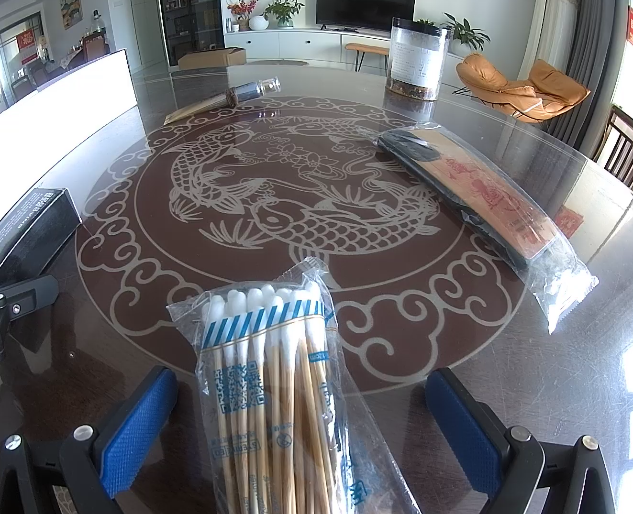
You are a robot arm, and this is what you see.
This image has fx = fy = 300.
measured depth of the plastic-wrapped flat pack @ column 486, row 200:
18.1 cm
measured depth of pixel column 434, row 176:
19.7 cm
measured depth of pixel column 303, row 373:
9.1 cm
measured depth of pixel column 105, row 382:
10.1 cm
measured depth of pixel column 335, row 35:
210.4 cm
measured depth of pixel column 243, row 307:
10.1 cm
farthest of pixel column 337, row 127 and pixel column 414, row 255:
pixel column 337, row 127
